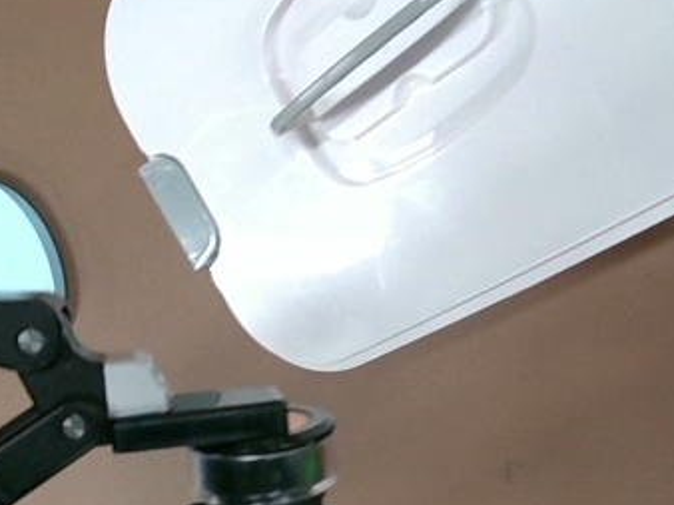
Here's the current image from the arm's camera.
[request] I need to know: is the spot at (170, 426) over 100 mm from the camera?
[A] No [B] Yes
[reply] [B]
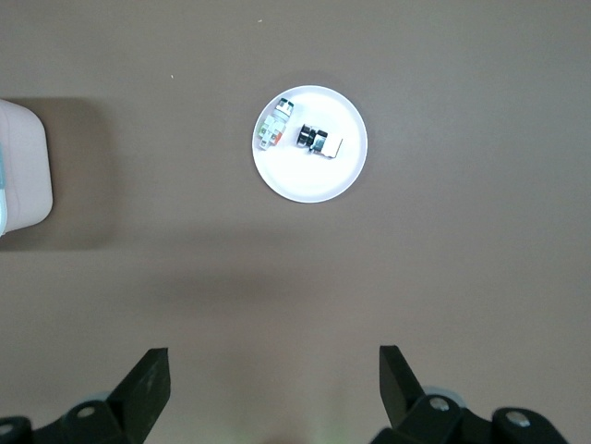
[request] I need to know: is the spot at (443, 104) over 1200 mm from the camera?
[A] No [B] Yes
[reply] [A]
